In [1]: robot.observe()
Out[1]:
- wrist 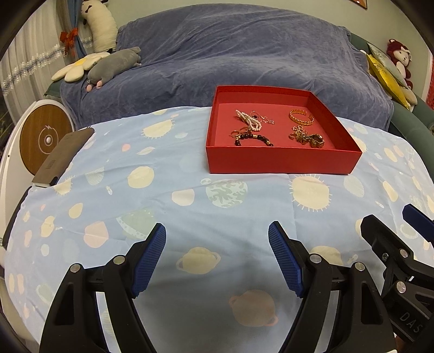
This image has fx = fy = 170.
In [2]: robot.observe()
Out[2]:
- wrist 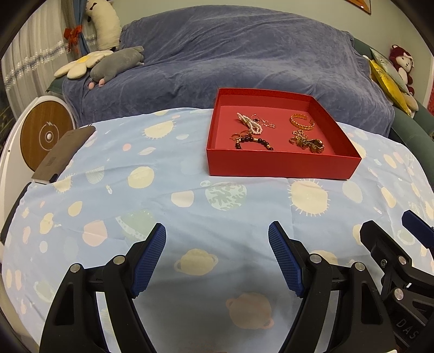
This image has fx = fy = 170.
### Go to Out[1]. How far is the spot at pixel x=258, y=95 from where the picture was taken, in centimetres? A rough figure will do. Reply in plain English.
Close to 36 cm.

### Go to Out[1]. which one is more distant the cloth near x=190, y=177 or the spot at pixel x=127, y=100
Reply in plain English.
The spot at pixel x=127, y=100 is the more distant one.

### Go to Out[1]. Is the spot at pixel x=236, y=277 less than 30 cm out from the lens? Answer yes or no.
Yes.

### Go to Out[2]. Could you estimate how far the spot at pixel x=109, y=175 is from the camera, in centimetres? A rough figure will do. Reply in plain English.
About 25 cm.

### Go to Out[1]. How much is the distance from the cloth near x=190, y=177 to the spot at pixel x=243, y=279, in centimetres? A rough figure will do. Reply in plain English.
They're about 16 cm apart.

